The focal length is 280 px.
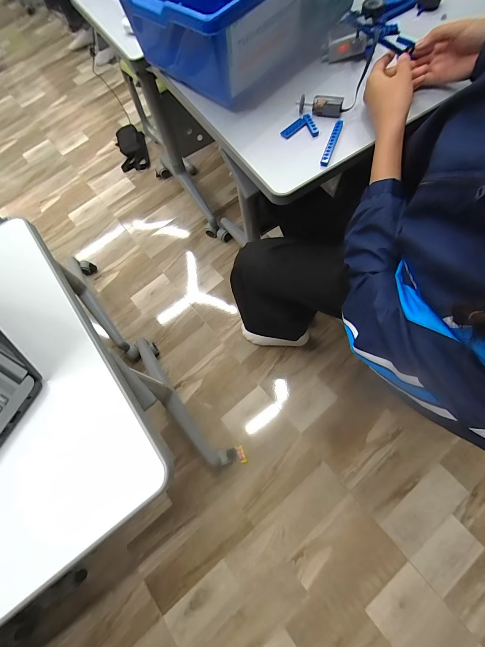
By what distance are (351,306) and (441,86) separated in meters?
0.358

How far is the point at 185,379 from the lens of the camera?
987 mm

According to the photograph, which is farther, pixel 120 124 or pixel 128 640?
pixel 120 124

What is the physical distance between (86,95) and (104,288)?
51.85 inches

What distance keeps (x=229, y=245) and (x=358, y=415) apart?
772mm

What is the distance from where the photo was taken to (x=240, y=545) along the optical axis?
0.784 meters

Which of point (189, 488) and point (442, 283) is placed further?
point (189, 488)

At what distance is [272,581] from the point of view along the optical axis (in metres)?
0.746

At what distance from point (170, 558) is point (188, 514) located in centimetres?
11.6

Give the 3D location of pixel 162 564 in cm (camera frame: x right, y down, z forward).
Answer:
(-22.5, 67.5, 79.0)

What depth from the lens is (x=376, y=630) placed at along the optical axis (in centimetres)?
71.7

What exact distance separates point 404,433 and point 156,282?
40.06 inches

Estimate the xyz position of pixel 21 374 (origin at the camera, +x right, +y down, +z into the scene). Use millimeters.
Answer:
(-276, 63, 353)

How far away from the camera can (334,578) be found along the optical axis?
29.62 inches

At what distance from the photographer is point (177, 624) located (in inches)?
29.26

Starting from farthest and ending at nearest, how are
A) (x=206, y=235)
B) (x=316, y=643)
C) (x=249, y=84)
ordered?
(x=206, y=235) → (x=316, y=643) → (x=249, y=84)

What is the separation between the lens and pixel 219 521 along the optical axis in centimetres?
81.1

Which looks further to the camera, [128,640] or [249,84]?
[128,640]

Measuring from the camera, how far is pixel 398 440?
866mm

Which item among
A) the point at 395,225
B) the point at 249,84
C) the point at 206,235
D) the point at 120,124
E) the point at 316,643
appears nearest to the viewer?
the point at 395,225

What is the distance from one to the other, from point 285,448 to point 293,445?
2.7 centimetres

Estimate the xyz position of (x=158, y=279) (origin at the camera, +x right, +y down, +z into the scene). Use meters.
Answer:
(-0.339, -0.178, 1.137)

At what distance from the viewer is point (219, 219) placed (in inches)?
43.40
